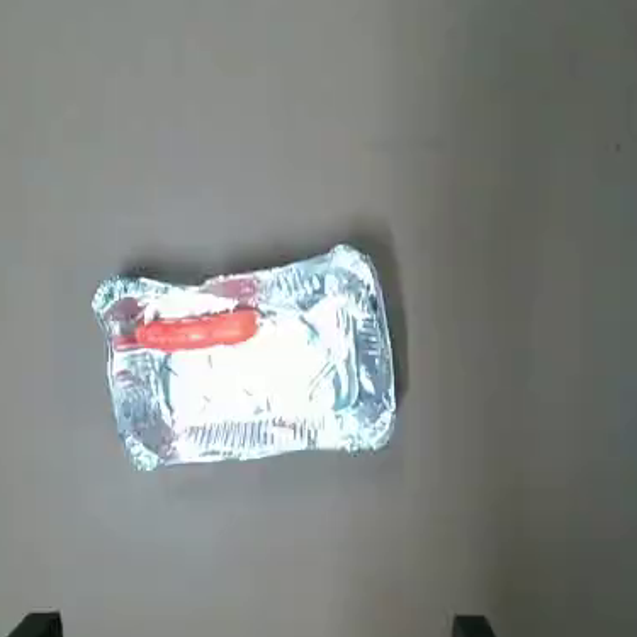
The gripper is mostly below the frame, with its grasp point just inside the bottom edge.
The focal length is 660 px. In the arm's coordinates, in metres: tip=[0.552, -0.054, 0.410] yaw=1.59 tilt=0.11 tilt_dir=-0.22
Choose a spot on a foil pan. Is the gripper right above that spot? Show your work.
Foil pan: pixel (269, 360)
Spot straight below the gripper: (306, 364)
Gap right in the image: about -0.030 m
Gap up in the image: about 0.002 m
Image right, in the arm's axes = (cos(yaw), sin(yaw)) = (cos(1.59), sin(1.59)) = (-0.019, 1.000)
Image up, in the arm's axes = (-sin(yaw), cos(yaw)) = (-1.000, -0.019)
Move = gap right * image right + gap up * image up = -0.030 * (-0.019, 1.000) + 0.002 * (-1.000, -0.019) = (-0.001, -0.030) m
Target = tip + move = (0.552, -0.054) + (-0.001, -0.030) = (0.551, -0.084) m
Length of the move = sqrt((-0.001)^2 + (-0.030)^2) = 0.030 m
Lined up (within 0.02 m)? 0.030 >= 0.02, so no
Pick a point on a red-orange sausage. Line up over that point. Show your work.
Red-orange sausage: pixel (228, 326)
Spot straight below the gripper: (306, 364)
Gap right in the image: about -0.061 m
Gap up in the image: about 0.030 m
Image right, in the arm's axes = (cos(yaw), sin(yaw)) = (cos(1.59), sin(1.59)) = (-0.019, 1.000)
Image up, in the arm's axes = (-sin(yaw), cos(yaw)) = (-1.000, -0.019)
Move = gap right * image right + gap up * image up = -0.061 * (-0.019, 1.000) + 0.030 * (-1.000, -0.019) = (-0.029, -0.062) m
Target = tip + move = (0.552, -0.054) + (-0.029, -0.062) = (0.523, -0.116) m
Length of the move = sqrt((-0.029)^2 + (-0.062)^2) = 0.068 m
Lined up before the move (within 0.02 m)? 0.068 >= 0.02, so no
